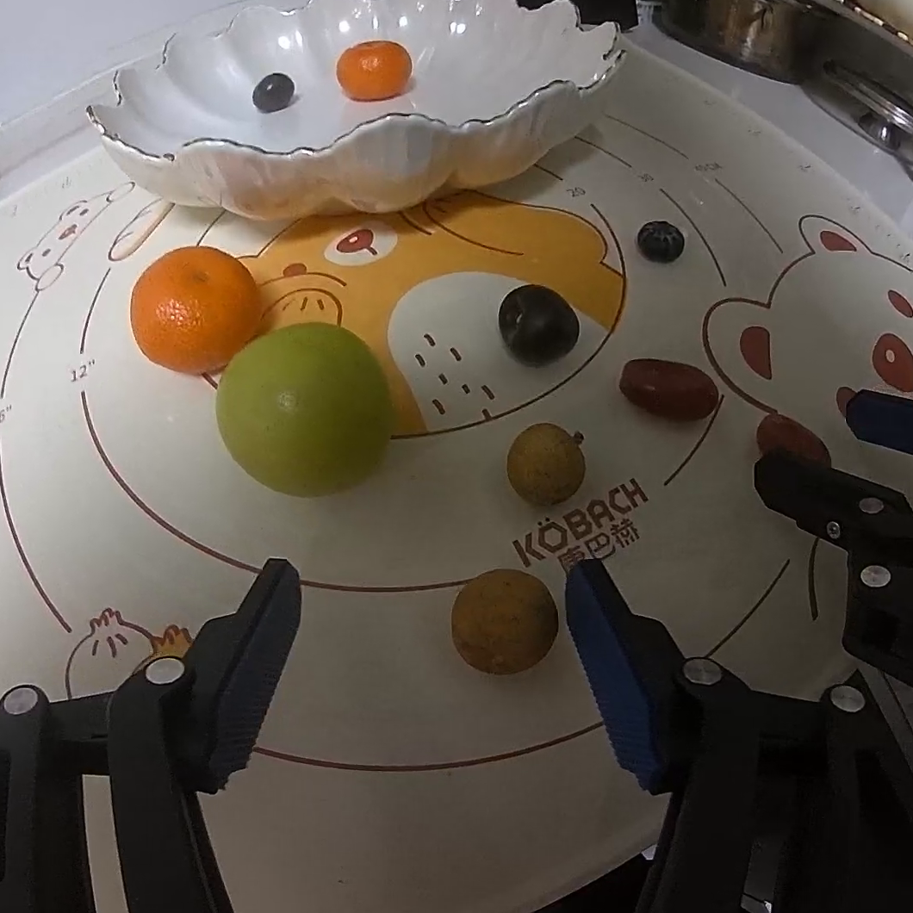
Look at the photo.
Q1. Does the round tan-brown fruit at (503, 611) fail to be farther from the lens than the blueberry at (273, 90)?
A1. Yes.

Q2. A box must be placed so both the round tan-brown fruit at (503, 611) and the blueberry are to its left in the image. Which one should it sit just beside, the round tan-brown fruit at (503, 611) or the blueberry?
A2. The round tan-brown fruit.

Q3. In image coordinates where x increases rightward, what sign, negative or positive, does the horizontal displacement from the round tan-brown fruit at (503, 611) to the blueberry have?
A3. Negative.

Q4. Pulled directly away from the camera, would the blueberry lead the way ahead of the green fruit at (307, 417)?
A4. Yes.

